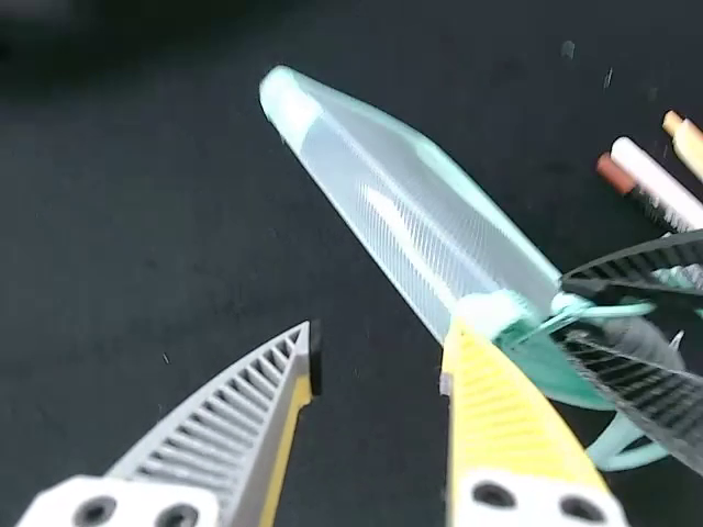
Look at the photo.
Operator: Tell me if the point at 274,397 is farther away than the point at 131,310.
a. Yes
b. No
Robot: b.
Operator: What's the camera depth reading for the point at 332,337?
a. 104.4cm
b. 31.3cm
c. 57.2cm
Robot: b.
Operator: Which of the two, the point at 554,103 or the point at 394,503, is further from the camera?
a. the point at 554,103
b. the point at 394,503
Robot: a.
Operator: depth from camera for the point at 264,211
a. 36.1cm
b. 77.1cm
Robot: a.
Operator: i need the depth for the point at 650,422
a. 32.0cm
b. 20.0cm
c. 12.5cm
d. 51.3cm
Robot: c.
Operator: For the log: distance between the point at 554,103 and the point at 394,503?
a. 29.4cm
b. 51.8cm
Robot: a.
